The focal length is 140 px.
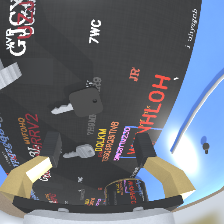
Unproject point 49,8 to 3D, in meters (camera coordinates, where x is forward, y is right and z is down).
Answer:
(0.074, -0.044, -0.079)

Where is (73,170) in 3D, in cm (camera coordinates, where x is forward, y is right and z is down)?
(18.0, -5.5, 8.4)

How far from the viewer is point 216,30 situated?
92 millimetres

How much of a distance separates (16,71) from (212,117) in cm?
22.6

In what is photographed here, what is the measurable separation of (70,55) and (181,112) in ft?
0.419

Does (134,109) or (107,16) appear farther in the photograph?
(134,109)

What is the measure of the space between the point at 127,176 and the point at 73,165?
0.088 metres

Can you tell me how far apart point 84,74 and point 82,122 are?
4.9 centimetres

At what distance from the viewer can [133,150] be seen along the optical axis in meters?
0.165

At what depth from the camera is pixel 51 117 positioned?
0.127 meters

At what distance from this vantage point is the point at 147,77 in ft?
0.377

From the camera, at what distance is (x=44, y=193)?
0.229 metres

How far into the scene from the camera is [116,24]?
0.089 metres

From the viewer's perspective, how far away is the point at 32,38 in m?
0.085

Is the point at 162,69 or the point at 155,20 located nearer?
the point at 155,20

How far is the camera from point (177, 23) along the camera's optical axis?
90 millimetres
